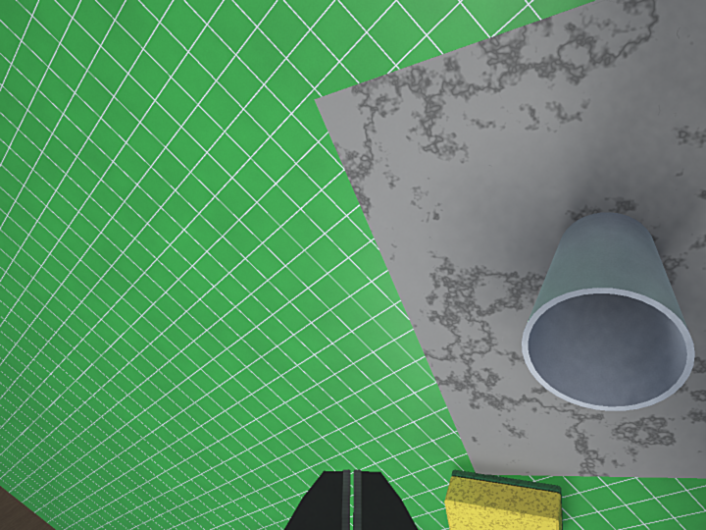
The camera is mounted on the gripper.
Between the cup at <608, 329> and the sponge at <501, 503>, which is nearer the lens? -> cup
what is distance of the surface at <622, 222> to the camera
[centimetres] Leave out the unit. -> 33.0
Length of the straight line joining the cup at <608, 329> and the sponge at <501, 503>, in centimetres? Leave out the unit. -> 20.8
Measure the surface at <422, 83> to the surface at <206, 216>, straight line. [centimetres] Leave out the unit. -> 20.0
Can you tell if the surface at <580, 115> is closer to the camera than the surface at <206, 216>? -> Yes.
Depth to the surface at <150, 278>, please. [centimetres] Leave out the unit. -> 51.4
What's the camera's distance to the surface at <167, 362>, in centimetres? Leave out the unit. -> 57.4
At what distance from the camera does the surface at <239, 215> appear, in centimetres? Leave out the unit. -> 44.0
